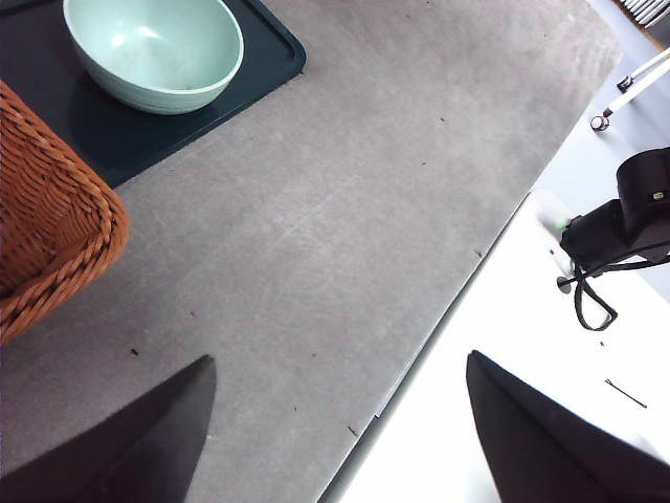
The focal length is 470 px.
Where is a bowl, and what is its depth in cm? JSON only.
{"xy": [163, 57], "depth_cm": 39.7}
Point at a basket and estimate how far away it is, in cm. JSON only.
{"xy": [64, 220], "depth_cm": 28.5}
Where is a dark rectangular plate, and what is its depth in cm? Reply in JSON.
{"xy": [117, 138], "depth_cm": 35.2}
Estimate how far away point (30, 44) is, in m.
0.352
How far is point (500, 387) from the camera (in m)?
0.100
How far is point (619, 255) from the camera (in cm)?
46.3
